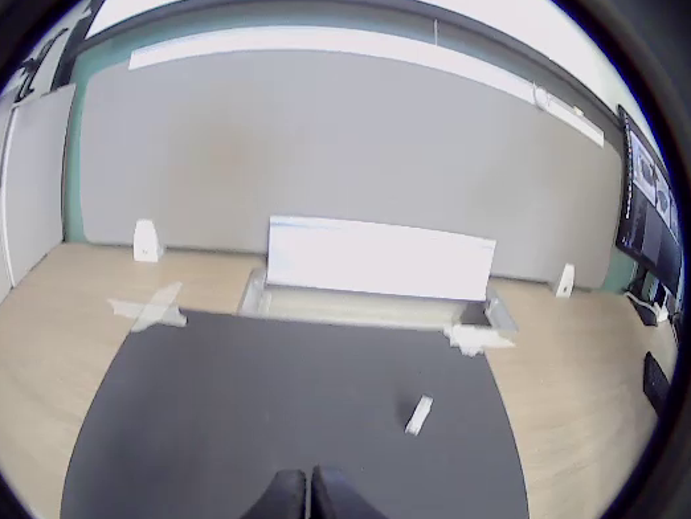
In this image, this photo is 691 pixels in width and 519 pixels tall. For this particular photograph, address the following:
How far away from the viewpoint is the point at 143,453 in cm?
21.0

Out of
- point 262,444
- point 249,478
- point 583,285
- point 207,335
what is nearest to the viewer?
point 249,478

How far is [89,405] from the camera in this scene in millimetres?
231

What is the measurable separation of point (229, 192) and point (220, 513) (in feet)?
1.263

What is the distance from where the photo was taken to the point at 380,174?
456 millimetres

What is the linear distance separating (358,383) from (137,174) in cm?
39.7

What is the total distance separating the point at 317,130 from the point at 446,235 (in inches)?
8.58

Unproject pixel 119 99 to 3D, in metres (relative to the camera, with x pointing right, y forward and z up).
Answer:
(-0.314, 0.376, 0.241)

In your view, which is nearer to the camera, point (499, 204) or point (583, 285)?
point (499, 204)

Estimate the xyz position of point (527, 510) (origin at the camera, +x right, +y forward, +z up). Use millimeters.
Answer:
(165, 184, -207)

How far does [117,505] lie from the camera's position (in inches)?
5.90

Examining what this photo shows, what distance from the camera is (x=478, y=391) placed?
0.328 metres

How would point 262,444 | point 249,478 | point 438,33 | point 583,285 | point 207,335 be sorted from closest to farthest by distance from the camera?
point 249,478, point 262,444, point 207,335, point 438,33, point 583,285

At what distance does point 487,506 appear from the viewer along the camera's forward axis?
0.657 ft

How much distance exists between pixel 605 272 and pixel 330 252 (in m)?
0.560

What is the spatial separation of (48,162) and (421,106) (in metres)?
0.604

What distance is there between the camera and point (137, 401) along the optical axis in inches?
10.08

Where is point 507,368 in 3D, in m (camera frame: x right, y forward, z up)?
(0.185, 0.362, -0.118)

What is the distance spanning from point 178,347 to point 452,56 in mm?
474

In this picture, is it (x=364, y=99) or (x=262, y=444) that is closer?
(x=262, y=444)

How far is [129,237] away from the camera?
478mm

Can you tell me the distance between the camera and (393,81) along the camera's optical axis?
1.310 ft

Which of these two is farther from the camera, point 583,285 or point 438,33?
point 583,285
